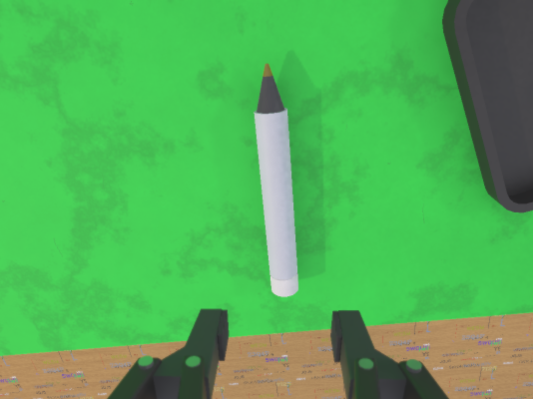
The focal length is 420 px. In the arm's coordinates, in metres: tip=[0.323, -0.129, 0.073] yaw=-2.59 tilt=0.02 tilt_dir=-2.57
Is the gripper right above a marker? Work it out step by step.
Marker: pixel (276, 186)
Going straight down, the gripper lands at: (277, 214)
Offset right in the picture ≈ 0.000 m
Offset up in the picture ≈ 0.019 m
Picture right, in the arm's axes = (cos(yaw), sin(yaw)) = (cos(-2.59), sin(-2.59)) = (-0.852, -0.524)
Picture up, in the arm's axes = (-sin(yaw), cos(yaw)) = (0.524, -0.852)
Move = offset right × picture right + offset up × picture up = 0.000 × (-0.852, -0.524) + 0.019 × (0.524, -0.852) = (0.010, -0.016) m
Goal = tip + move = (0.323, -0.129) + (0.010, -0.016) = (0.333, -0.145) m
Distance to move = √(0.010² + (-0.016)²) = 0.019 m
Lined up (within 0.02 m)? 0.019 < 0.02, so yes
